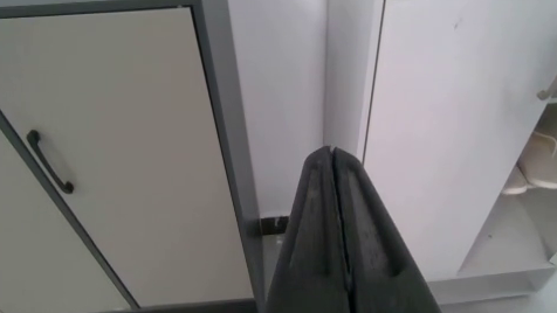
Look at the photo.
Operator: I'd like the distance from the camera to the point at (493, 96).
Robot: Around 46.9 cm
Operator: How far from the camera would you say the point at (194, 159) is?
Robot: Around 50.4 cm
Operator: How much distance separates the camera from the point at (433, 9)?
Robot: Around 38.3 cm
